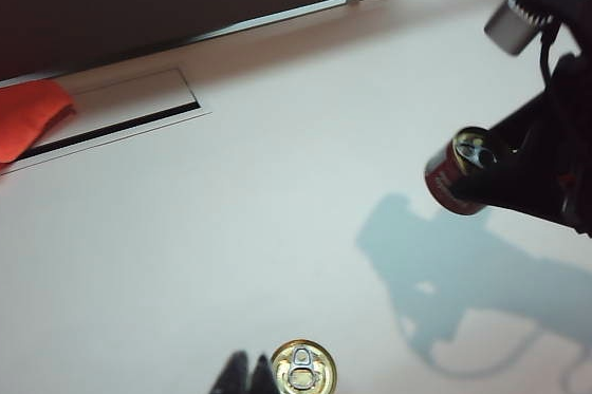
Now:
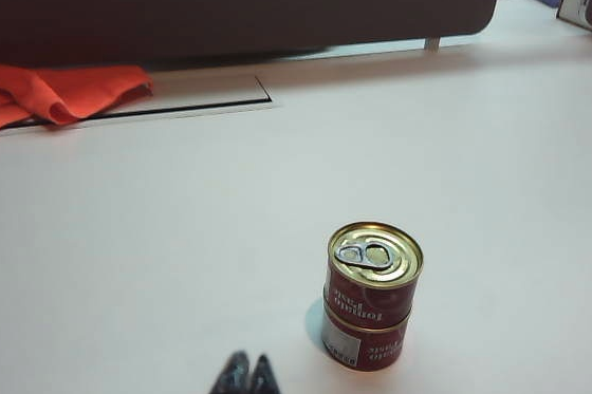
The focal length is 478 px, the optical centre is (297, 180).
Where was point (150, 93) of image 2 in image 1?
[73, 111]
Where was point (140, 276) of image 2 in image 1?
[111, 352]
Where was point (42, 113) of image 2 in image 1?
out of view
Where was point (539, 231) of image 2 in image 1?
[442, 245]
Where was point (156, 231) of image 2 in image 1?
[116, 298]
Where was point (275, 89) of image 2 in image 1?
[201, 87]
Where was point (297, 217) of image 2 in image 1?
[239, 260]
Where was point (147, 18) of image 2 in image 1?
[52, 30]
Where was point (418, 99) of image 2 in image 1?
[341, 85]
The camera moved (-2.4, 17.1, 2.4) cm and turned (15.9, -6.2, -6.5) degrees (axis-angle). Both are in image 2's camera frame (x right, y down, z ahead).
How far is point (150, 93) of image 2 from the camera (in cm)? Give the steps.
Match in image 1: (73, 111)
Lens distortion: small
With the camera's turn undone = (73, 111) rotated by (-15.9, 6.2, 6.5) degrees = (136, 224)
Disparity in y = 224 - 93 = 131 px
Pixels from centre = 224 - 180 = 44 px
Depth = (focal length * move down - pixels from centre * move ahead) / disparity = (478 * 17.1 - 44 * 2.4) / 131 = (8173.8 - 105.6) / 131 = 8068.2 / 131 = 61.6 cm
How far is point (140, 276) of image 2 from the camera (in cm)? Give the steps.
Match in image 1: (111, 352)
Lens distortion: small
With the camera's turn undone = (111, 352) rotated by (-15.9, 6.2, 6.5) degrees = (118, 488)
Disparity in y = 488 - 276 = 212 px
Pixels from centre = 488 - 180 = 308 px
Depth = (focal length * move down - pixels from centre * move ahead) / disparity = (478 * 17.1 - 308 * 2.4) / 212 = (8173.8 - 739.2) / 212 = 7434.6 / 212 = 35.1 cm
